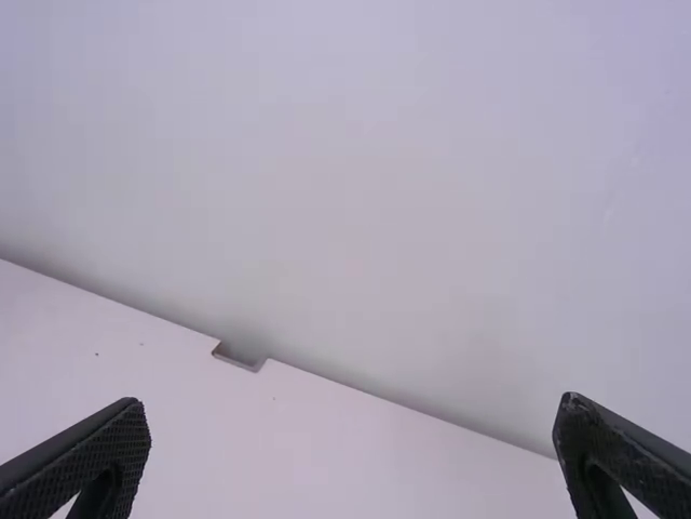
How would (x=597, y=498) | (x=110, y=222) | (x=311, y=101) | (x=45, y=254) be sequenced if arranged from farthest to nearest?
(x=45, y=254)
(x=110, y=222)
(x=311, y=101)
(x=597, y=498)

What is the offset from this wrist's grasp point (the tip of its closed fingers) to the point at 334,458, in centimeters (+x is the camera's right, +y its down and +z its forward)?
(-1.4, 16.5, 34.0)

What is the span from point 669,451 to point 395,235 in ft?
1.249

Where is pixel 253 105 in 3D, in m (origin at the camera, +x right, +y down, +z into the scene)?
(-0.095, -0.161, 0.427)

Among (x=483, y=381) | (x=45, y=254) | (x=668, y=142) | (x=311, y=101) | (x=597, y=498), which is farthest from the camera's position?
(x=45, y=254)

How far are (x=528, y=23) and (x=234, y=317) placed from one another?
17.77 inches

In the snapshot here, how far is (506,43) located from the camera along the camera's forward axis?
34.2cm

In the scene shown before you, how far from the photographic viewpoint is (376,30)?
366 mm

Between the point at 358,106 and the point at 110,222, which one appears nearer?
the point at 358,106

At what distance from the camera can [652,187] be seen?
0.355 meters

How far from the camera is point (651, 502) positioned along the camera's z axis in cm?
6.5

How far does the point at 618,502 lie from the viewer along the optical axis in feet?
0.261

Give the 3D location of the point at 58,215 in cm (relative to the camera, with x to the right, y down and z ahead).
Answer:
(-39.3, -6.7, 57.3)

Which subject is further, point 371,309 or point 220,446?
point 371,309

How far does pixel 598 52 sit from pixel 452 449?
40.8 centimetres

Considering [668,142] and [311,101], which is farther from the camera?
[311,101]

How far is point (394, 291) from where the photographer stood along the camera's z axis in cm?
47.0

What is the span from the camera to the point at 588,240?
38.7cm

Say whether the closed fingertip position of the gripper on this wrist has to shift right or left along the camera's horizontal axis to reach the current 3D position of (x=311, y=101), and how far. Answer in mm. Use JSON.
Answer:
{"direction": "left", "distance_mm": 35}

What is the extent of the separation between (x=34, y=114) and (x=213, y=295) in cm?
30.9

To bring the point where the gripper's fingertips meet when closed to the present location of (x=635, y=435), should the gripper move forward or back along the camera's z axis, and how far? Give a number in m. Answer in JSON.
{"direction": "back", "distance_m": 0.024}

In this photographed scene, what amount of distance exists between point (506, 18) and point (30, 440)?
0.553 m

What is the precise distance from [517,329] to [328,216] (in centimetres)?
23.3

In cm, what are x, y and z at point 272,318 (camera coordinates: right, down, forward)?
(-9.4, 6.8, 53.9)

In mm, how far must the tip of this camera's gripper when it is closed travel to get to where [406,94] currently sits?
346

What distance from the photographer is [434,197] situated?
0.412 m

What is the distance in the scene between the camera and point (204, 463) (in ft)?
1.320
